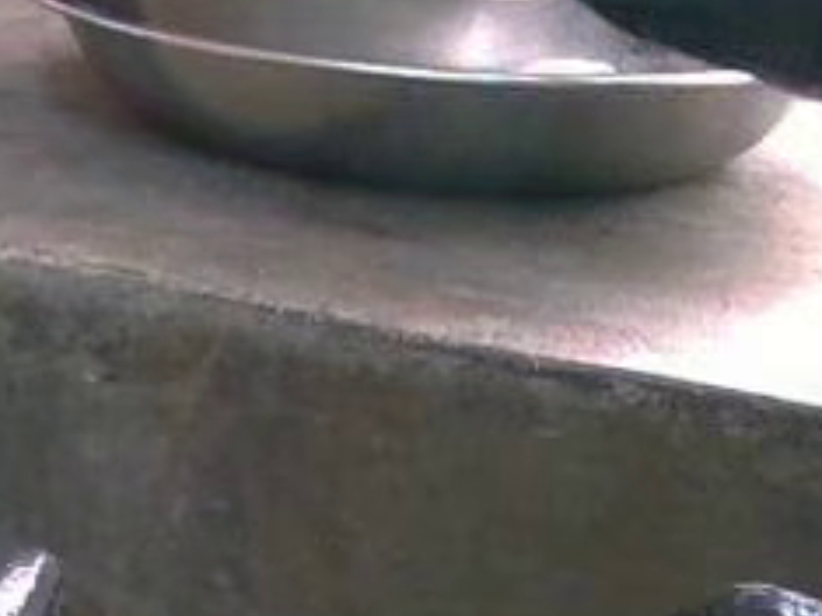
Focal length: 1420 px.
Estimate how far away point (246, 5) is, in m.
0.263
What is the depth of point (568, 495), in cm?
21.7
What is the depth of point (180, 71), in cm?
26.8
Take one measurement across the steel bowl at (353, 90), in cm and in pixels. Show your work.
Real size ≈ 13.4 cm
Edge pixels: (83, 48), (743, 151)
Size in the image = √((743 − 83)² + (151 − 48)²) = 668 px
